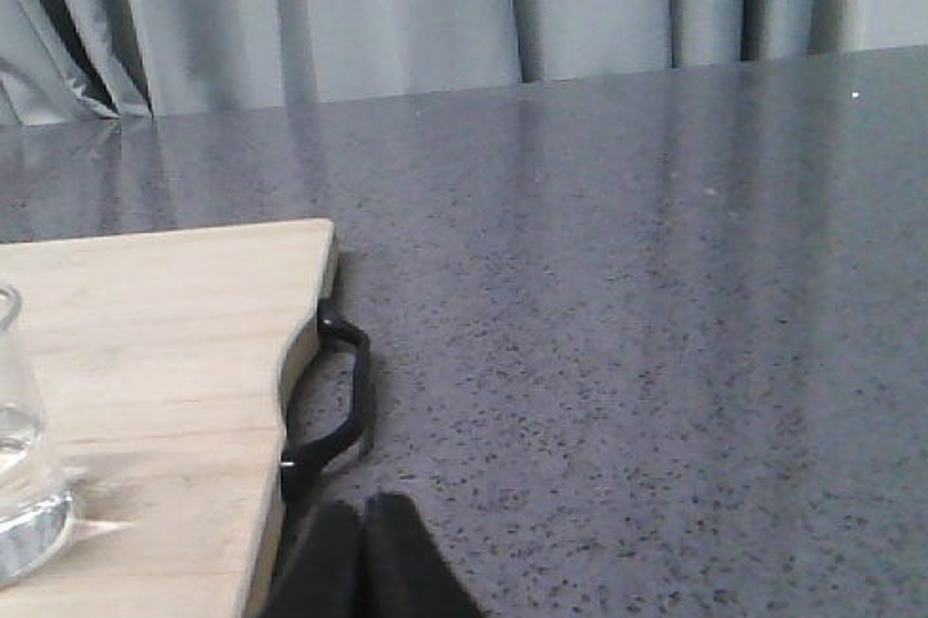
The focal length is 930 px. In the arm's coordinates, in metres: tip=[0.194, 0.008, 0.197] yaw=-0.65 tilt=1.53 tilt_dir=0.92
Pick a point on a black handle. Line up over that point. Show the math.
Black handle: pixel (302, 461)
Where the gripper would land: below the picture
Offset right in the picture ~ -0.028 m
Offset up in the picture ~ 0.127 m
Picture right, in the arm's axes = (cos(yaw), sin(yaw)) = (cos(-0.65), sin(-0.65)) = (0.796, -0.605)
Picture up, in the arm's axes = (-sin(yaw), cos(yaw)) = (0.605, 0.796)
Move = offset right * picture right + offset up * picture up = -0.028 * (0.796, -0.605) + 0.127 * (0.605, 0.796) = (0.055, 0.118) m
Goal = tip + move = (0.194, 0.008) + (0.055, 0.118) = (0.249, 0.126) m
Length of the move = sqrt(0.055**2 + 0.118**2) = 0.130 m
Lined up before the move (within 0.02 m)? 0.130 >= 0.02, so no
